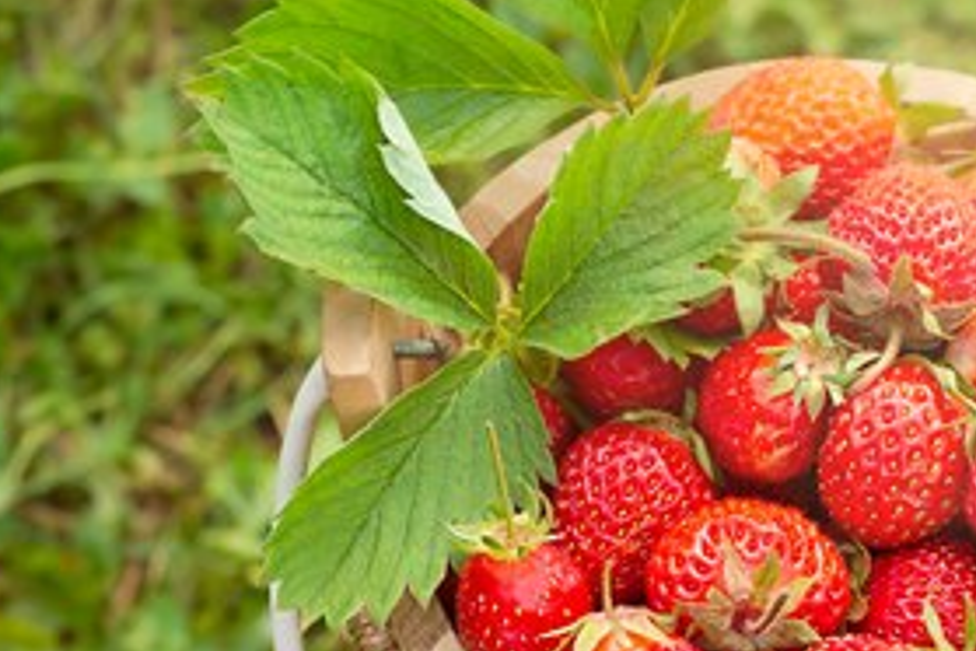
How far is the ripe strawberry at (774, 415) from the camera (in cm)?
59.3
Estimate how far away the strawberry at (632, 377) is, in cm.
61.7
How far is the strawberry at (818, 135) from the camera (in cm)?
62.0
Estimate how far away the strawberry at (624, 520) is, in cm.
59.4
